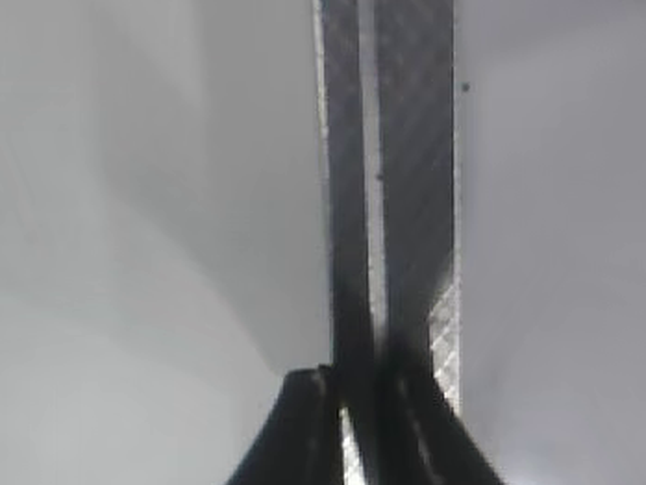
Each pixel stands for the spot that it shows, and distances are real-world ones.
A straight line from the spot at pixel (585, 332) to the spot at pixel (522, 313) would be 0.009 meters long.
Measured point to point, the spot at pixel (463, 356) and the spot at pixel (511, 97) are 0.034 meters apart.
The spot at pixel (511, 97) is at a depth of 0.105 meters.
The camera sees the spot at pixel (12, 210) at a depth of 0.112 meters.
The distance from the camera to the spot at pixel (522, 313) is 0.115 meters.
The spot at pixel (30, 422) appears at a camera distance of 0.124 meters.
